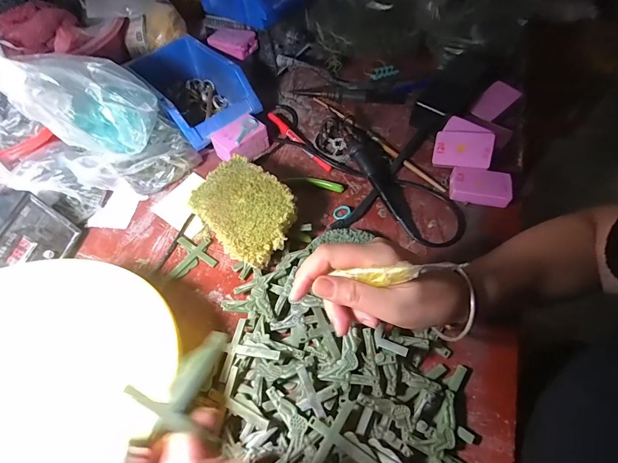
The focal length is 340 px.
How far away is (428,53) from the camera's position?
58.3cm

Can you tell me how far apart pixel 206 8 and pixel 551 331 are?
664 mm

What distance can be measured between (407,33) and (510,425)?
55.8 centimetres

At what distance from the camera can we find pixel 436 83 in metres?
0.51

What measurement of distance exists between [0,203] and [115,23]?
33.1cm

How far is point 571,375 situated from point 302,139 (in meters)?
0.42

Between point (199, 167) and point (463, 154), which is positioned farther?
point (199, 167)

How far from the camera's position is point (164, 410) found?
17.9cm

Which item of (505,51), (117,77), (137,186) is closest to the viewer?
(117,77)

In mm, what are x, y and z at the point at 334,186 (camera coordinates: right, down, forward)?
(34, -60, 442)

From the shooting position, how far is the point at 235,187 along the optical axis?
0.39 meters

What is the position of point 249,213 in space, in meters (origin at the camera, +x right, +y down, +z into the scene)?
(-0.064, -0.019, 0.366)

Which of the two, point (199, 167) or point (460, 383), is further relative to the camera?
point (199, 167)

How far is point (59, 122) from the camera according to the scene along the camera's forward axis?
0.36 meters

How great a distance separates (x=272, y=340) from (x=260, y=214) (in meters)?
0.13

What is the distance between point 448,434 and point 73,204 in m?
0.47

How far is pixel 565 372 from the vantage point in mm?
336

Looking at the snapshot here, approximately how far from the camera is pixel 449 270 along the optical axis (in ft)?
0.90

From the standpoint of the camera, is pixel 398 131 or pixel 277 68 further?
pixel 277 68

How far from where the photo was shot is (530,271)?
30.9 centimetres

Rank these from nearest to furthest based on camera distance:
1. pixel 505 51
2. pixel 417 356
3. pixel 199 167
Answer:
pixel 417 356 → pixel 199 167 → pixel 505 51

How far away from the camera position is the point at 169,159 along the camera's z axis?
1.403 feet

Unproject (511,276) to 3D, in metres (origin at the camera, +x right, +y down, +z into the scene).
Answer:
(0.177, 0.039, 0.293)
